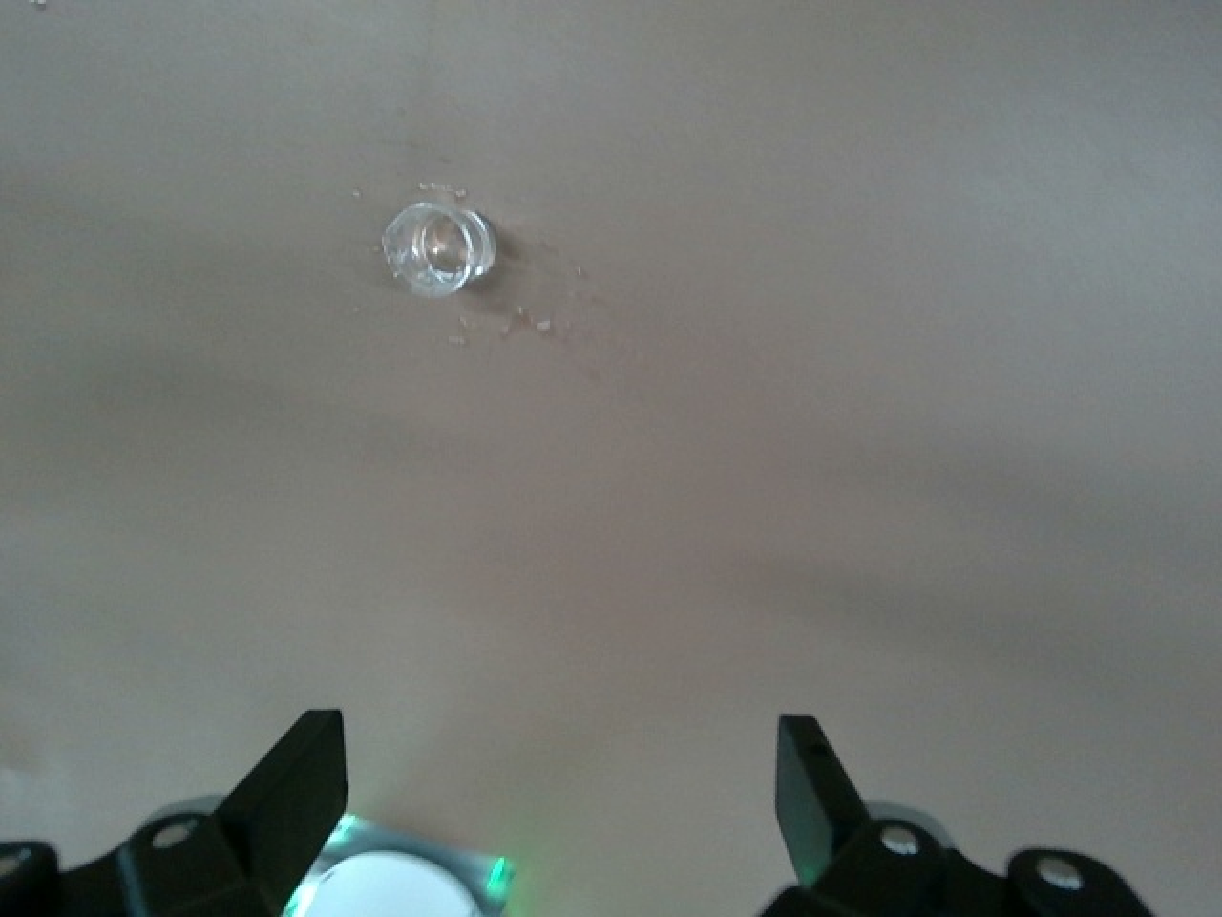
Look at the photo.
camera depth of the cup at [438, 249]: 0.454 metres
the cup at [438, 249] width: 0.072 metres
